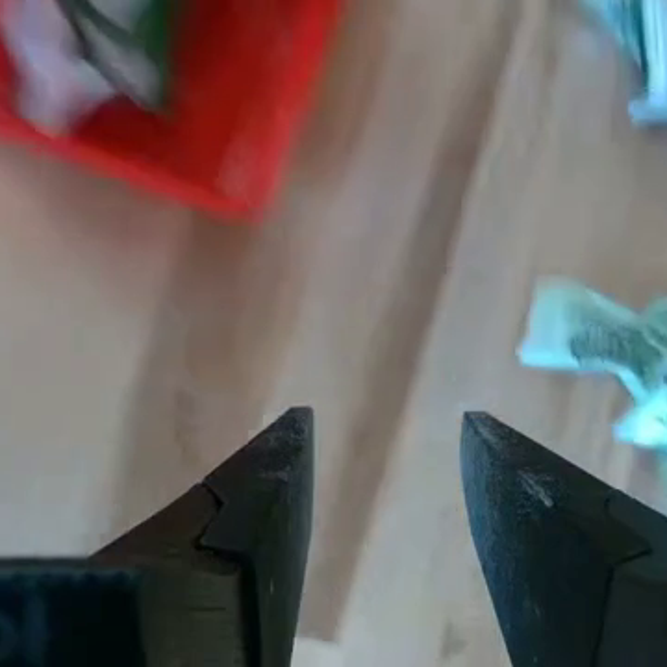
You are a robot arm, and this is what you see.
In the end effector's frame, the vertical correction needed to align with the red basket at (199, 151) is 0.05 m up.
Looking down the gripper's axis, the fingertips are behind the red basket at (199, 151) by 0.10 m.
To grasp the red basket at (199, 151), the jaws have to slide left.
